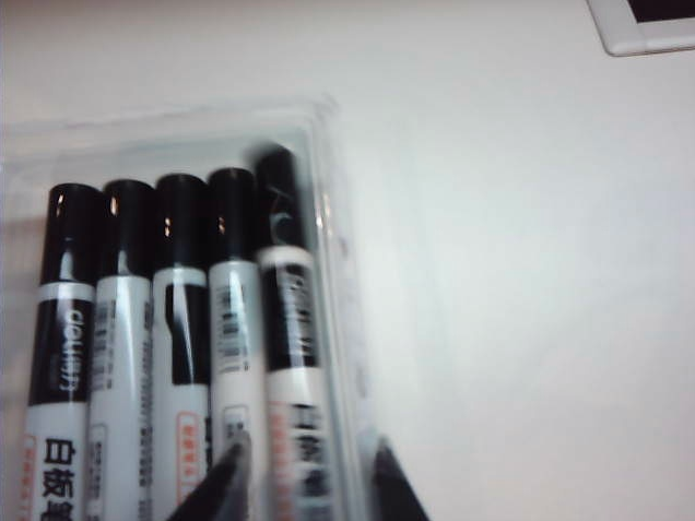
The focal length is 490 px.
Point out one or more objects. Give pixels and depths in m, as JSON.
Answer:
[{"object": "box", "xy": [330, 194], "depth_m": 0.165}]

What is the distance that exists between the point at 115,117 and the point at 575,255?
0.162m

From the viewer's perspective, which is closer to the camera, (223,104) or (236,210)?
(236,210)

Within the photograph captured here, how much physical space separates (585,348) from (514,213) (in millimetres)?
47

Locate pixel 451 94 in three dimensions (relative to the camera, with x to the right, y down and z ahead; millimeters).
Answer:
(37, -59, 178)

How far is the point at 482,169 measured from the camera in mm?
167

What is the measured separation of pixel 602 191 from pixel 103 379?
0.524 feet

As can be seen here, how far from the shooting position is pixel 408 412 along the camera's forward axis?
0.141 metres

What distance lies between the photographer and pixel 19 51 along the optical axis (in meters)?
0.190

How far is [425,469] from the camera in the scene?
13.6 cm

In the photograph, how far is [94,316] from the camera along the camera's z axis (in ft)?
0.454

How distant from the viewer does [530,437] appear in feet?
0.451

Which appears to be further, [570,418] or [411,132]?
[411,132]

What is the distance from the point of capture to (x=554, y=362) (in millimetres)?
144

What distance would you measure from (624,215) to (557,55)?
66mm

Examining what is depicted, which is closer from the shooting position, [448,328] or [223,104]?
[448,328]

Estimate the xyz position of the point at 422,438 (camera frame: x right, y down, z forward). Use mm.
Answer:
(21, 50, 138)

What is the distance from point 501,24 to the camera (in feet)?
0.616
